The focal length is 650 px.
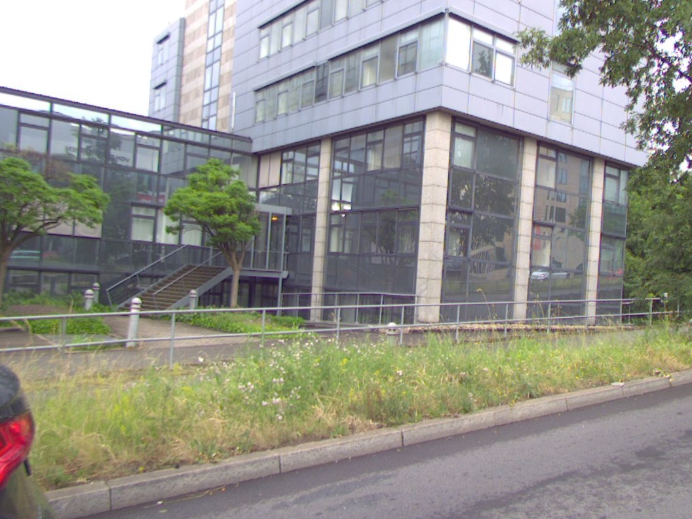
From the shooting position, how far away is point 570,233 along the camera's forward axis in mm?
28684

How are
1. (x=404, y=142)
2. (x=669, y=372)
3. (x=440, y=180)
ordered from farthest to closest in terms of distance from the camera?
(x=404, y=142) > (x=440, y=180) > (x=669, y=372)

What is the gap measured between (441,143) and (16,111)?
18.9 m

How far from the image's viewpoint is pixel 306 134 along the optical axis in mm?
31120

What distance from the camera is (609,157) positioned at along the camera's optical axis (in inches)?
1183

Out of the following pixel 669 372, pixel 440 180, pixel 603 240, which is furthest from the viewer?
pixel 603 240

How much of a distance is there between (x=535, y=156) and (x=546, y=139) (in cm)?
111

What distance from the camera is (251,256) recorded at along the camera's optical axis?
31466mm

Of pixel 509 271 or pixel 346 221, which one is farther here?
pixel 346 221

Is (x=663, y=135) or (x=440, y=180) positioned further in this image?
(x=440, y=180)

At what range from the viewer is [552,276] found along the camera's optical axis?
2800 cm

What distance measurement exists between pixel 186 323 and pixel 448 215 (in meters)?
10.7

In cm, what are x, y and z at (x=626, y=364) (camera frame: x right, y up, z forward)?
(386, -138, 868)

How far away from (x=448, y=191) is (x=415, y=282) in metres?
3.53

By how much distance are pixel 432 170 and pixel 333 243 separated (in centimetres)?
752

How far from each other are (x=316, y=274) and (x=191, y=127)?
33.9 feet

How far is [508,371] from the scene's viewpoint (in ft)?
27.8

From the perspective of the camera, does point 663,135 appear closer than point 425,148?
Yes

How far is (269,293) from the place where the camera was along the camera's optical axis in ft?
120

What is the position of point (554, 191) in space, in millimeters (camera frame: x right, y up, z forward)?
(9120, 2851, 27897)

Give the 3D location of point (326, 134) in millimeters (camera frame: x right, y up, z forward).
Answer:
(-851, 5533, 30244)

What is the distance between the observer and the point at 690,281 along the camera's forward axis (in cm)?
1221

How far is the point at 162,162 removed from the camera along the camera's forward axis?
39.3 meters
